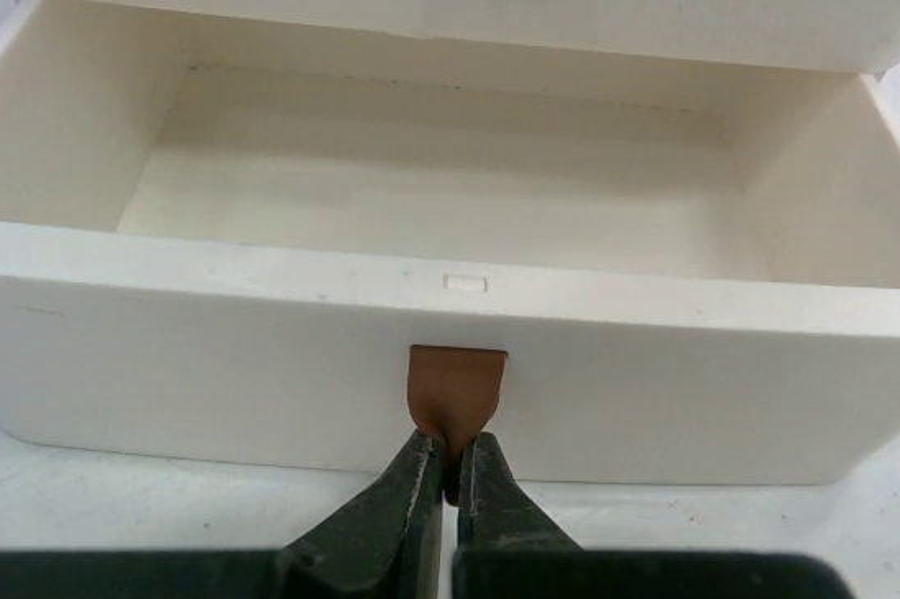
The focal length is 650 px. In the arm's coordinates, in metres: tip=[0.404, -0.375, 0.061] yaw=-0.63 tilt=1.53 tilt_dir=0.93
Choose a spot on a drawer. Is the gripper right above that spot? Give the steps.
Drawer: at (227, 212)
Where the gripper would land: (457, 446)
Offset right in the picture ≈ -0.085 m
Offset up in the picture ≈ 0.113 m
Picture right, in the arm's axes = (cos(yaw), sin(yaw)) = (cos(-0.63), sin(-0.63)) = (0.808, -0.589)
Picture up, in the arm's axes = (-sin(yaw), cos(yaw)) = (0.589, 0.808)
Move = offset right × picture right + offset up × picture up = -0.085 × (0.808, -0.589) + 0.113 × (0.589, 0.808) = (-0.002, 0.141) m
Target = tip + move = (0.404, -0.375) + (-0.002, 0.141) = (0.402, -0.234) m
Distance to move = √((-0.002)² + 0.141²) = 0.141 m
Lined up (within 0.02 m)? 0.141 ≥ 0.02, so no
